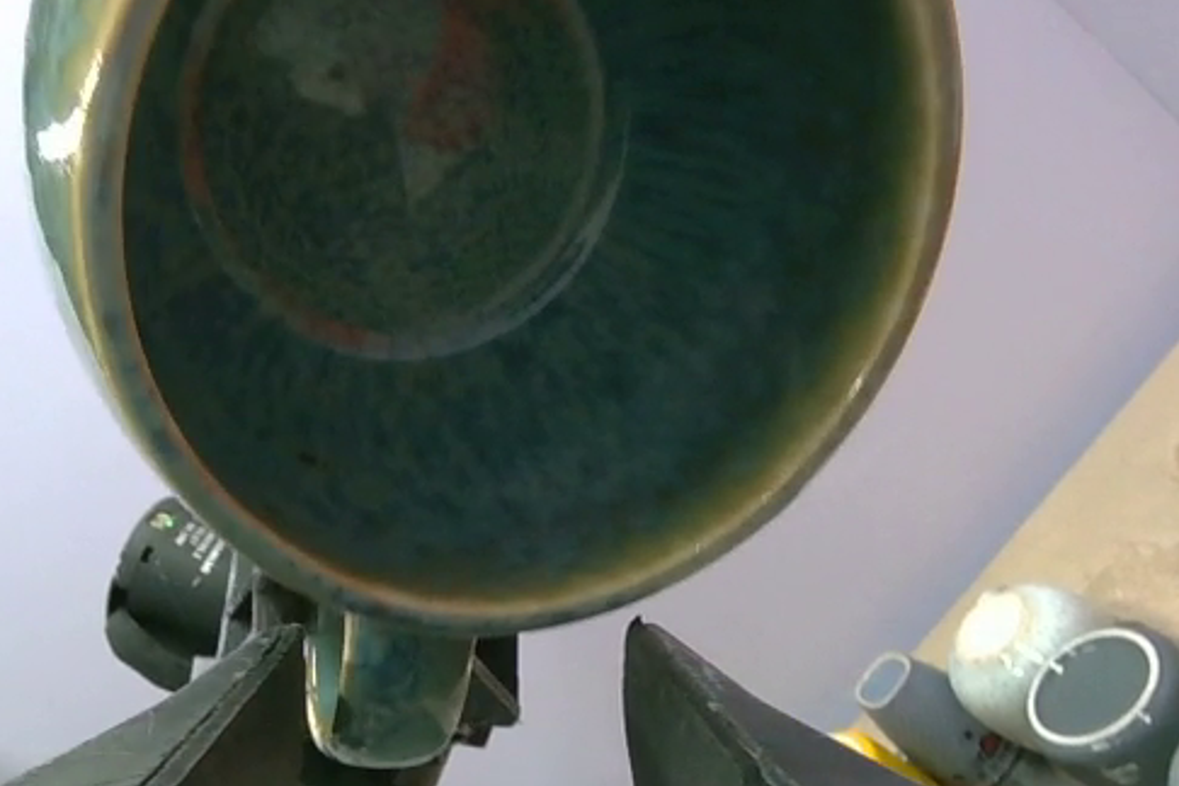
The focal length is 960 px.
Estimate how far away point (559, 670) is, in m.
0.801
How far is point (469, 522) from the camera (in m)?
0.124
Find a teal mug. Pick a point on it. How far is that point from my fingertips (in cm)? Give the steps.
Where the fingertips would meet: pixel (461, 644), depth: about 14.9 cm
Teal mug: pixel (491, 260), depth: about 13.9 cm
Ahead = object depth - fingertip depth = 13.9 - 14.9 = -1.0 cm
Right of the fingertips: about 0.4 cm
Down from the fingertips: about -5.7 cm
Straight-line distance = sqrt(ahead^2 + right^2 + down^2) = sqrt((-1.0)^2 + 0.4^2 + (-5.7)^2) = 5.8 cm
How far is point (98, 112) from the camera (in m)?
0.083
